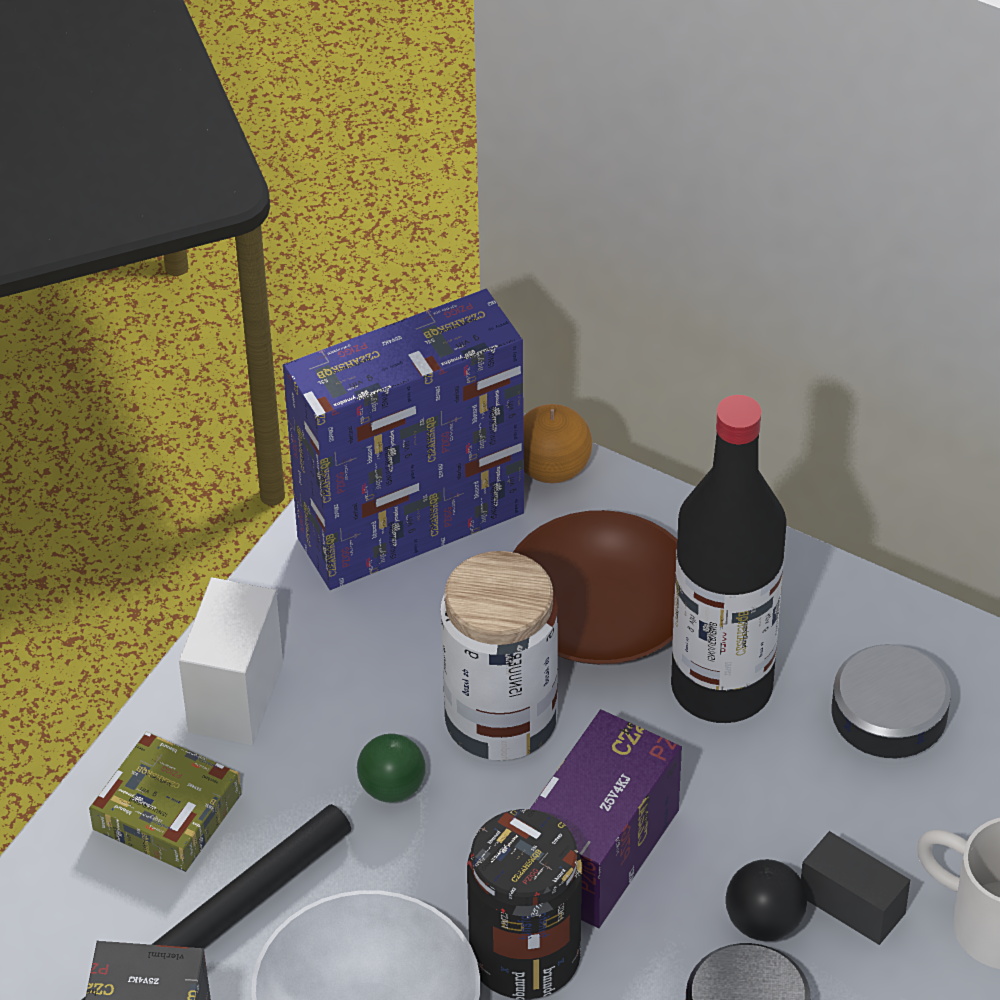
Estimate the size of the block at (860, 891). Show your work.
Real size ≈ 7.9 cm
Opposite edges: (806, 858), (902, 917)
Apparent size = √((902 − 806)² + (917 − 858)²) = 113 px
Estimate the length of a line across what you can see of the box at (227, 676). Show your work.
Real size ≈ 11.6 cm
Opposite edges: (215, 737), (246, 584)
Apparent size = √((246 − 215)² + (737 − 584)²) = 156 px
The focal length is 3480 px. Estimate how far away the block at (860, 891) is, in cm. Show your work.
Distance = focal length × real size ÷ apparent size = 3480 × 7.9 ÷ 113 = 243.3 cm
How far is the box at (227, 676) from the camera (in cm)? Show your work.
Distance = focal length × real size ÷ apparent size = 3480 × 11.6 ÷ 156 = 258.8 cm
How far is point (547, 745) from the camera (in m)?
2.54
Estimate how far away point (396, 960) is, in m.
2.41
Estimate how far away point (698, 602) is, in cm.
246.1
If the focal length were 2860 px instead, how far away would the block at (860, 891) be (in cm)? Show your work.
Distance = focal length × real size ÷ apparent size = 2860 × 7.9 ÷ 113 = 199.9 cm
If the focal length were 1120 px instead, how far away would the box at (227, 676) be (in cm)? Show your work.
Distance = focal length × real size ÷ apparent size = 1120 × 11.6 ÷ 156 = 83.3 cm
